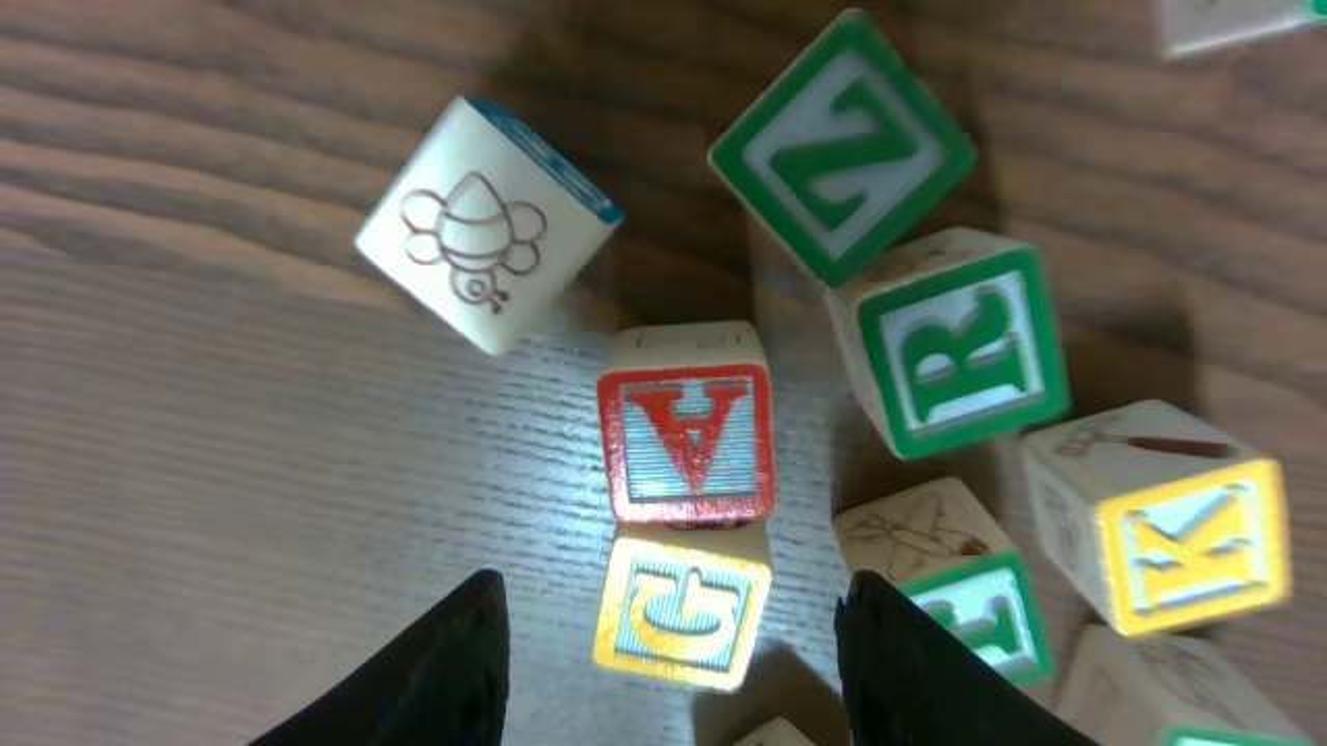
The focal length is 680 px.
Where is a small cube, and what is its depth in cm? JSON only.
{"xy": [689, 577], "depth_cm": 12.3}
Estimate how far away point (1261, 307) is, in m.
0.133
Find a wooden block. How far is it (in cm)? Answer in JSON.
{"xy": [1158, 498], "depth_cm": 11.5}
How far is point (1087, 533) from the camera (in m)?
0.123
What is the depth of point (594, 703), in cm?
17.0
